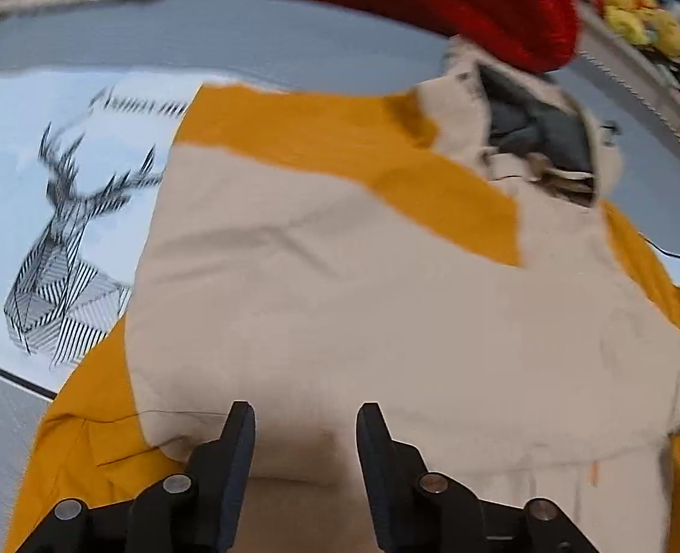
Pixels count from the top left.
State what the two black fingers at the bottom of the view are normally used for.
They are normally used for gripping and picking up objects.

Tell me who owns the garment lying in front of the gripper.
I can't tell who owns the garment from the photo.

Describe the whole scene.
A beige and mustard-yellow garment with a dark-lined collar or hood opening lies on a surface, with two black gripper fingers in front of it. To the left, a line drawing of a deer with antlers shows on a white and light blue background. Something red is at the top edge, and some yellow items are in the top right corner.

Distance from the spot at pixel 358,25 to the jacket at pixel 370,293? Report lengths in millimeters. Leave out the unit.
408

